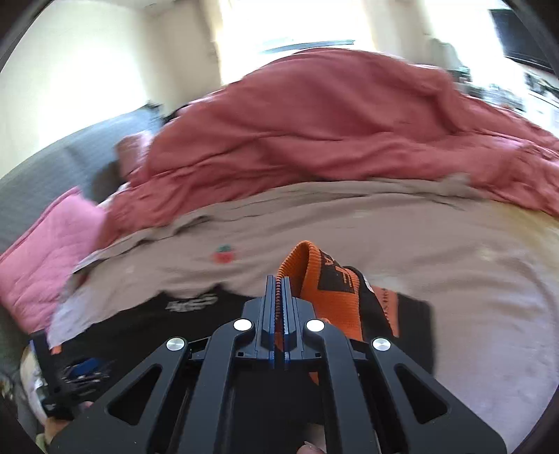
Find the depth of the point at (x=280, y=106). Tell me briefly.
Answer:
Somewhere near 46.1 cm.
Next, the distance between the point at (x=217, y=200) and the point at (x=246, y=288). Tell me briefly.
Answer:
It comes to 31.5 cm.
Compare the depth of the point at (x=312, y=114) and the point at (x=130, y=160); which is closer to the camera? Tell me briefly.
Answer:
The point at (x=312, y=114) is in front.
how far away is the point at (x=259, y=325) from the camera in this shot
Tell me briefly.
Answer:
Somewhere near 8.3 cm.
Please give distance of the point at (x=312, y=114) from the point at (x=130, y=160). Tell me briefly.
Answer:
I get 102.8 cm.
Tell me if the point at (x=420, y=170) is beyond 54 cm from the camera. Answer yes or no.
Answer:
no
